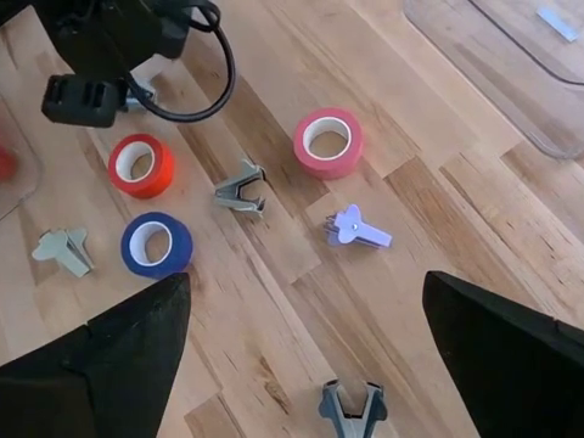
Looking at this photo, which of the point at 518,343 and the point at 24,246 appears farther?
the point at 24,246

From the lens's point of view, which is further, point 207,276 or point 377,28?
point 377,28

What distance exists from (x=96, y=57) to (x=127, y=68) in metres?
0.032

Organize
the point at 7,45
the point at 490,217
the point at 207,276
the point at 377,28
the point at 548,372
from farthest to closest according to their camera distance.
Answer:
the point at 7,45 > the point at 377,28 > the point at 207,276 > the point at 490,217 > the point at 548,372

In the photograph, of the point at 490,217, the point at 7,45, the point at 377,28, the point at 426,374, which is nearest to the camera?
the point at 426,374

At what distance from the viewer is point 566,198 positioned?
1.099ft

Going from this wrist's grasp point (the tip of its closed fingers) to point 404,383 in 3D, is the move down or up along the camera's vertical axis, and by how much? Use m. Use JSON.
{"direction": "down", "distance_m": 0.114}

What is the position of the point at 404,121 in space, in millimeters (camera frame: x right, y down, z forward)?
(106, -93, 377)

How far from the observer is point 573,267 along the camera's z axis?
321 mm

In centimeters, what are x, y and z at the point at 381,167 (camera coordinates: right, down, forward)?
(8.3, -4.8, 36.9)

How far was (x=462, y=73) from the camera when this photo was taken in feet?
1.244

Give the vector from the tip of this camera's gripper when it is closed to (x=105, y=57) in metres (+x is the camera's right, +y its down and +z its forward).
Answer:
(-0.135, -0.130, 0.156)

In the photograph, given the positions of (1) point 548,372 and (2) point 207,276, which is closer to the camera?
(1) point 548,372

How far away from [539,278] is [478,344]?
28.8 cm

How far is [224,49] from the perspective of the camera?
0.412 m

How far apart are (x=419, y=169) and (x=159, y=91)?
29.0 centimetres

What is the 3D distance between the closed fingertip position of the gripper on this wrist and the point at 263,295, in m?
0.254

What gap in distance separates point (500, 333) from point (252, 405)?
0.299 metres

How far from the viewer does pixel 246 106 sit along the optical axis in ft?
1.346

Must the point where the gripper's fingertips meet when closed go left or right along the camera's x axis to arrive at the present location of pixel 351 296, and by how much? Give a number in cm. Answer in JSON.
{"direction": "right", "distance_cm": 4.5}

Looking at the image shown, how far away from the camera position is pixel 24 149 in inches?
17.52

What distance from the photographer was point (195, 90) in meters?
0.426

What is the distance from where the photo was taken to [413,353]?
1.064 ft

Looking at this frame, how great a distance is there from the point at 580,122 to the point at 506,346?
361mm

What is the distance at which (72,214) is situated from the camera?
411 millimetres

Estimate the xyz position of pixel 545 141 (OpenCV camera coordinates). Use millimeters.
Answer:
(221, -67, 350)

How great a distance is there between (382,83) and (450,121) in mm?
75
